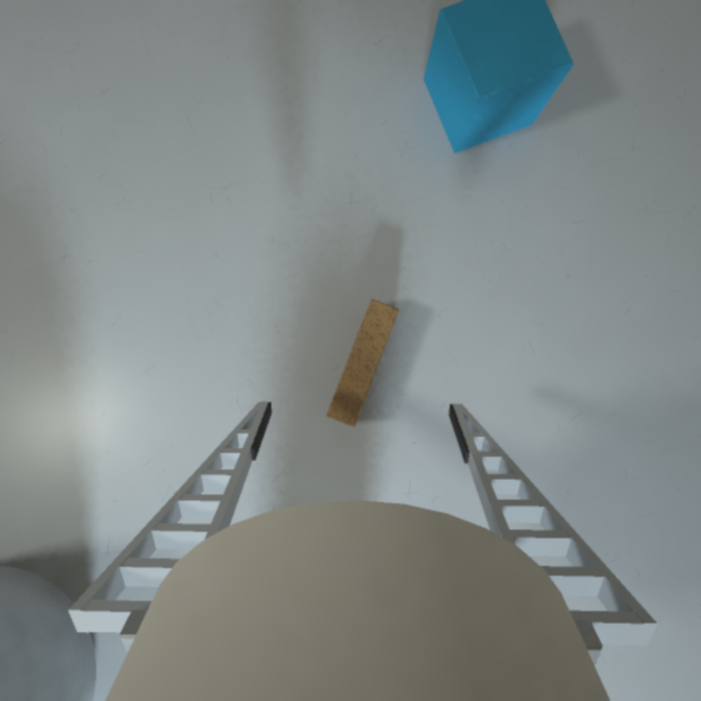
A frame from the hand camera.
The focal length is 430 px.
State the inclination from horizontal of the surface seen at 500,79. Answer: 0°
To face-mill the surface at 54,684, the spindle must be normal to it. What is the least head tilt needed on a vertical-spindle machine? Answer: 81°
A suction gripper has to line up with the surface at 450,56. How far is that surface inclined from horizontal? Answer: 90°
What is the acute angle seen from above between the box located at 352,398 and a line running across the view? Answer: 69°
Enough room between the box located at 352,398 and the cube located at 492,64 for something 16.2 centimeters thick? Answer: no
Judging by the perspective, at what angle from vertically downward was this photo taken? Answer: 4°
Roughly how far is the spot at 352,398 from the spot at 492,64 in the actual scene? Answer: 16.4 centimeters
